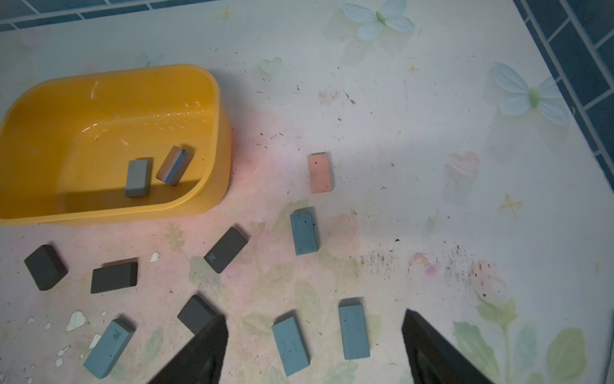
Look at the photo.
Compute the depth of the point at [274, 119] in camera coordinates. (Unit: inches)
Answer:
Around 11.9 inches.
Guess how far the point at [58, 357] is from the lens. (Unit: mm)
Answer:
The camera is 232 millimeters from the point at [58, 357].
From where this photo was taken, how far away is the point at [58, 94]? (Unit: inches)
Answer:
It's 10.4 inches away.
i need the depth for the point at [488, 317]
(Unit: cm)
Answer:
Close to 22.1 centimeters.
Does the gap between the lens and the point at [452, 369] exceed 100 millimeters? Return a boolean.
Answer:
False
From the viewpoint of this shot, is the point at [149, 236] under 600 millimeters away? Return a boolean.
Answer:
True
